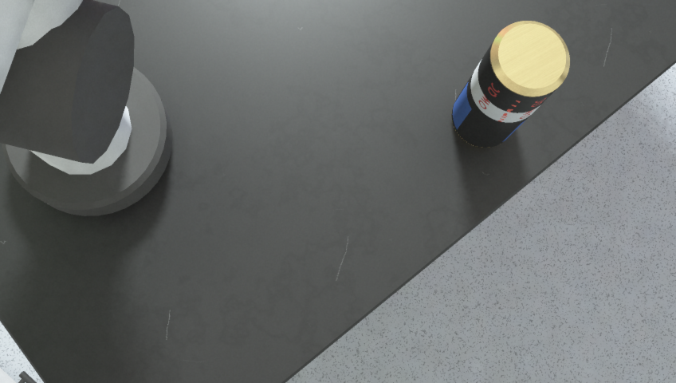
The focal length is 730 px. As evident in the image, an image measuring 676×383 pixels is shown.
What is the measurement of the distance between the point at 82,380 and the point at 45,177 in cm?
15.4

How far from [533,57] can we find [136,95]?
0.294 meters

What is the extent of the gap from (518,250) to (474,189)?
0.750 metres

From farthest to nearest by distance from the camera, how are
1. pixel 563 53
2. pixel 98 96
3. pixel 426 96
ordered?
1. pixel 426 96
2. pixel 563 53
3. pixel 98 96

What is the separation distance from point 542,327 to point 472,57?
78.8cm

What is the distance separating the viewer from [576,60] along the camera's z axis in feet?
2.045

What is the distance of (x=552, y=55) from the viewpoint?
1.568ft

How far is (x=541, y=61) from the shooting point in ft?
1.564

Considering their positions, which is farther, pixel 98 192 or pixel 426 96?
pixel 426 96

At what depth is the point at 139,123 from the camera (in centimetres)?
55.6

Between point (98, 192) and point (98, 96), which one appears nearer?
point (98, 96)

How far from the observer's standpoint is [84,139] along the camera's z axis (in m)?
0.416

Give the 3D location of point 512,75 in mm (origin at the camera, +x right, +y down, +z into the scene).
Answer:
(113, -75, 474)

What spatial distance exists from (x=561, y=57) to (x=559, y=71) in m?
0.010

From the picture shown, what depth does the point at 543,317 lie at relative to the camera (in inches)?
50.57

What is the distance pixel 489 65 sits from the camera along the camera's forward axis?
19.00 inches

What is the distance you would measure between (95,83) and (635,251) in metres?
1.141

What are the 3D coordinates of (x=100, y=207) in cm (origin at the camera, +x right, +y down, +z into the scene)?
(-17.8, 1.2, 54.8)

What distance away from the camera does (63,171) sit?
21.48 inches

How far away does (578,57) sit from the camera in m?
0.624

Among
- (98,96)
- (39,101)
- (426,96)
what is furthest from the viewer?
(426,96)

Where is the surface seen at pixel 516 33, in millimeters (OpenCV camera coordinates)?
(117, -104, 480)
